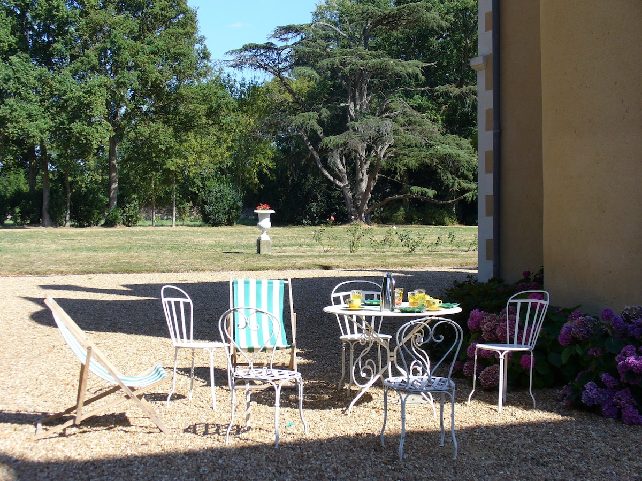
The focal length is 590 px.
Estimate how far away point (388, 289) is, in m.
4.020
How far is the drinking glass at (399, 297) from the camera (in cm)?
419.1
